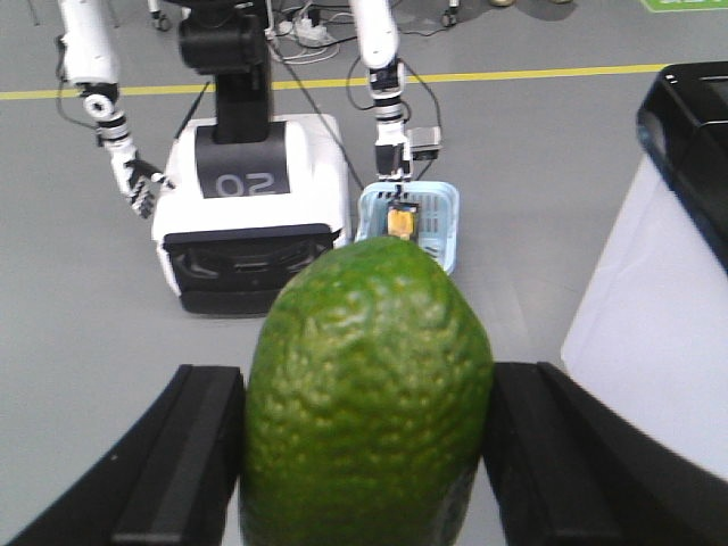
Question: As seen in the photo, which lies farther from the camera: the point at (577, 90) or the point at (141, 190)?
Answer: the point at (577, 90)

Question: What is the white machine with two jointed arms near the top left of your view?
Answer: a two-armed robot

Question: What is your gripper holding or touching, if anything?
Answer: It is holding a rounded green object that looks like a fruit or vegetable.

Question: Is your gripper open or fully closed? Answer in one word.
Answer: Open

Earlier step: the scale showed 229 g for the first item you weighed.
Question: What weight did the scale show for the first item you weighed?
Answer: The scale showed 229 g for the first item.

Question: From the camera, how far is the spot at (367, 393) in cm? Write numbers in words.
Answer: ten centimetres

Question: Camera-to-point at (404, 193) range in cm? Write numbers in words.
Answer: one hundred twenty-seven centimetres

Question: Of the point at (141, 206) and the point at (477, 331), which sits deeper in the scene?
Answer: the point at (141, 206)

